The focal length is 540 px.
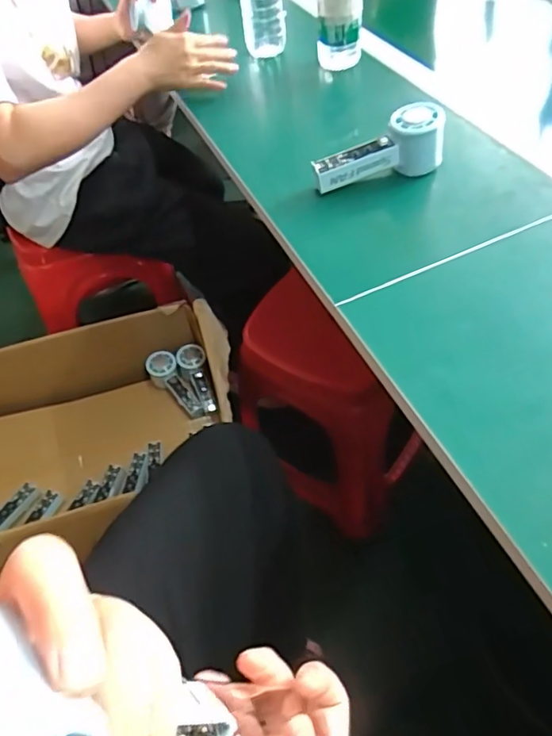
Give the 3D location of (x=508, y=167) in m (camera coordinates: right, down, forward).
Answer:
(0.271, -0.233, 0.625)

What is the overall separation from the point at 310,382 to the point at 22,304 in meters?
1.56

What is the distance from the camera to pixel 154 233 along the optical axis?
99.0cm

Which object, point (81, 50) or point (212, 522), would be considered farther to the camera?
point (81, 50)

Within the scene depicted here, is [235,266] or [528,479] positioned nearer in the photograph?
[528,479]

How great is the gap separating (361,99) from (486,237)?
1.165ft

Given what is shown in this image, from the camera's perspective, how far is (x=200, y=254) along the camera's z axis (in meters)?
1.12

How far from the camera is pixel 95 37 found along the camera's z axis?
1.03m

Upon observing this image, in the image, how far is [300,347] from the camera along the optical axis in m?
0.89

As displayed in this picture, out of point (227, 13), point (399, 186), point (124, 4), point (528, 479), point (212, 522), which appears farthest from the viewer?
point (227, 13)

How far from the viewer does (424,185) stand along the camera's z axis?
62.8 centimetres

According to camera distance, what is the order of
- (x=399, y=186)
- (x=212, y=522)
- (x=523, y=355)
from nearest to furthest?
(x=523, y=355)
(x=212, y=522)
(x=399, y=186)

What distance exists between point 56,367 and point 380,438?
639 millimetres

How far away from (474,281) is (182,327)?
65.5 cm

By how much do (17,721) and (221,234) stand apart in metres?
1.02

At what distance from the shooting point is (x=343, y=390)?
848 mm

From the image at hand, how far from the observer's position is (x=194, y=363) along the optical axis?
3.601 feet

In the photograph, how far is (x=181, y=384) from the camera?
3.541 ft

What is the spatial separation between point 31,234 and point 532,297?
2.997ft

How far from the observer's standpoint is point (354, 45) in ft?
2.65

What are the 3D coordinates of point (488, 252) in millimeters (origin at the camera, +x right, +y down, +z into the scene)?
(214, -116, 541)

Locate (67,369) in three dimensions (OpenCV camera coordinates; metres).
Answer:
(-0.414, 0.002, 1.068)

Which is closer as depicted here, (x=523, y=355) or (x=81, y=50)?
(x=523, y=355)
